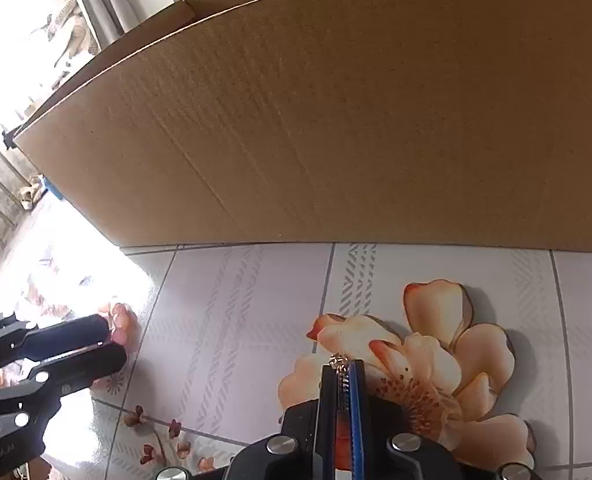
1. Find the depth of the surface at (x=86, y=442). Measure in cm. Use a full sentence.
The distance from the camera to the surface at (x=86, y=442) is 14.4 centimetres.
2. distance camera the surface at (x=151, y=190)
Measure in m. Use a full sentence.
Looking through the camera, the surface at (x=151, y=190) is about 0.161 metres away.
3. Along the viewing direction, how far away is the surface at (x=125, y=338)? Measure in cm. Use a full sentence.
From the lens, the surface at (x=125, y=338) is about 17.6 centimetres away.
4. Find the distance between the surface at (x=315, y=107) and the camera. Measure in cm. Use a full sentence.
Seen from the camera, the surface at (x=315, y=107) lies at a depth of 10.1 centimetres.
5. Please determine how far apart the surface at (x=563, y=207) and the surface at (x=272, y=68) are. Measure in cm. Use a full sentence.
The real-world distance between the surface at (x=563, y=207) and the surface at (x=272, y=68) is approximately 10.7 centimetres.
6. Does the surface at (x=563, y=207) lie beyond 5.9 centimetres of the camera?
yes
